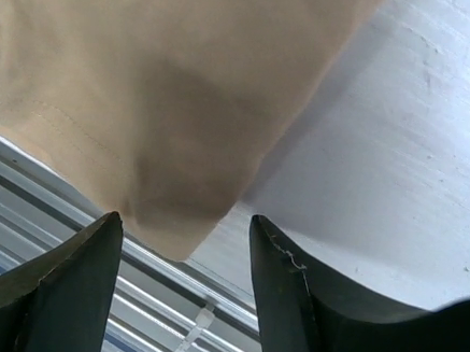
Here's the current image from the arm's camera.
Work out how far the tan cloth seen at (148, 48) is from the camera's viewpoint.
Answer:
From where the picture was taken, the tan cloth is about 111 millimetres away.
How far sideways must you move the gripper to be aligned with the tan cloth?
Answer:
To line the gripper up with the tan cloth, it needs to move 8 millimetres left.
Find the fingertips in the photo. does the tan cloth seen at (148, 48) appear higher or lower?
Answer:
In the photo, the tan cloth seen at (148, 48) appears higher than the fingertips.
